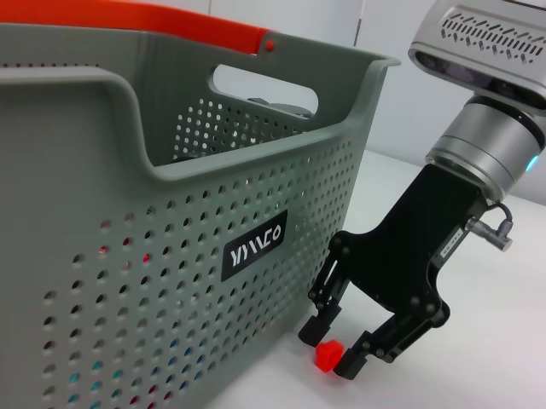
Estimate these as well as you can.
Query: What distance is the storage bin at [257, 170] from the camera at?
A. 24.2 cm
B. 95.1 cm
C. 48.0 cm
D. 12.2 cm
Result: A
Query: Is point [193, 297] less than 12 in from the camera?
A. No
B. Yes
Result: B
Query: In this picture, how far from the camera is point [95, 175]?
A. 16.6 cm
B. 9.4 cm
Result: A
